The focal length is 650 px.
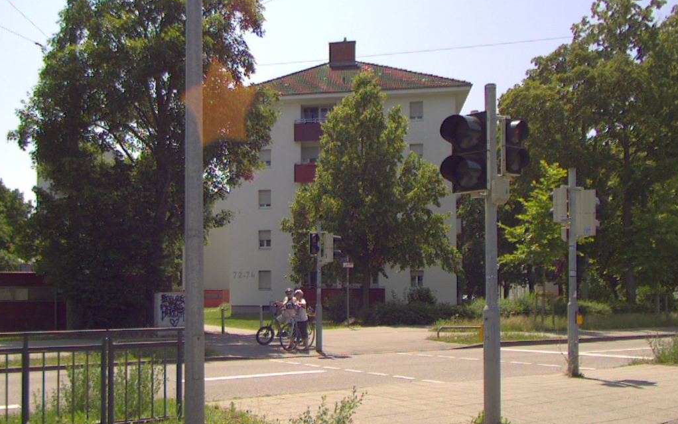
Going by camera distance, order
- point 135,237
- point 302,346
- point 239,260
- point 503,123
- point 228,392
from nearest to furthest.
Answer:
1. point 503,123
2. point 228,392
3. point 302,346
4. point 135,237
5. point 239,260

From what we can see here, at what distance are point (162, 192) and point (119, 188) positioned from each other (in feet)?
5.13

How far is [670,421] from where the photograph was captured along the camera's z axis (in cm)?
733

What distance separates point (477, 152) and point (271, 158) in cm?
3859

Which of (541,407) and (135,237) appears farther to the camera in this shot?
(135,237)

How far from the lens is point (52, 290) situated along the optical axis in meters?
23.4

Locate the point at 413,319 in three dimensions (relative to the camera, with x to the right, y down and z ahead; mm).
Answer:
(2971, 4227, 26888)

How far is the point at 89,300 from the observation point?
2073 centimetres

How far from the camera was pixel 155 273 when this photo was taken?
21.8 metres

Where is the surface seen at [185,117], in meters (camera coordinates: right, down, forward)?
(-1.28, -0.76, 5.42)

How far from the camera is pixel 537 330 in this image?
22137mm

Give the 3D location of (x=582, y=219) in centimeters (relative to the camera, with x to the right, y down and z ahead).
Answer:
(400, 16, 1153)

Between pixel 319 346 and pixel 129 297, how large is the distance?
8.04m

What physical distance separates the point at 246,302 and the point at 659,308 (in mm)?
23916

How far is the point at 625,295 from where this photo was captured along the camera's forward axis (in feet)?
126

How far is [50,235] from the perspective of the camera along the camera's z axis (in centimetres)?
1999

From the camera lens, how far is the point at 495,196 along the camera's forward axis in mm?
6737

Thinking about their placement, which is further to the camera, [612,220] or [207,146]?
[612,220]

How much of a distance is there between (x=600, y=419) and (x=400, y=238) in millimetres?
25270

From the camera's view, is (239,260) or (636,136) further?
(239,260)

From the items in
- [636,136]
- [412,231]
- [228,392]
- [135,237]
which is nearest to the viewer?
[228,392]

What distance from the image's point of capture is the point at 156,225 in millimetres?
21980

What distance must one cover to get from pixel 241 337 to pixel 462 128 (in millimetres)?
12714
